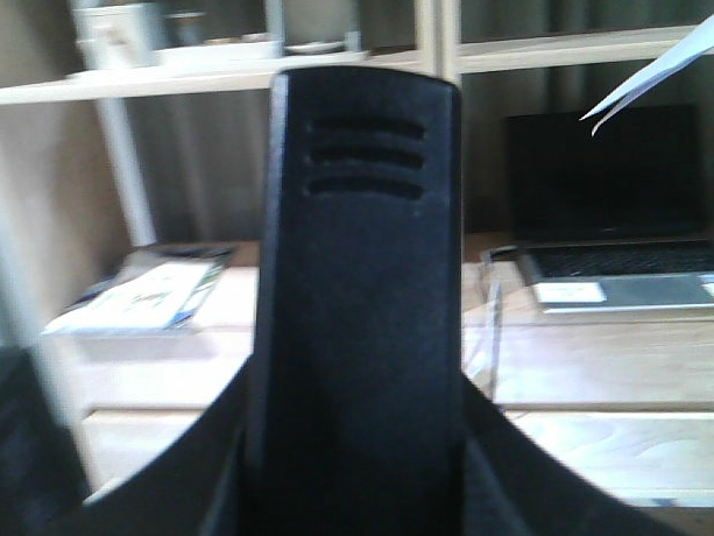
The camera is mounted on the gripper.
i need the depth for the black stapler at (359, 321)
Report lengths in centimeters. 9.1
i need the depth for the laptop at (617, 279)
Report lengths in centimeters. 83.9
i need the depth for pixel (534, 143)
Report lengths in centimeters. 97.0
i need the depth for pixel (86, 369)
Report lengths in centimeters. 88.1
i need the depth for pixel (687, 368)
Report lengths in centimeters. 80.7
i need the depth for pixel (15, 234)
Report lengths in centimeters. 77.9
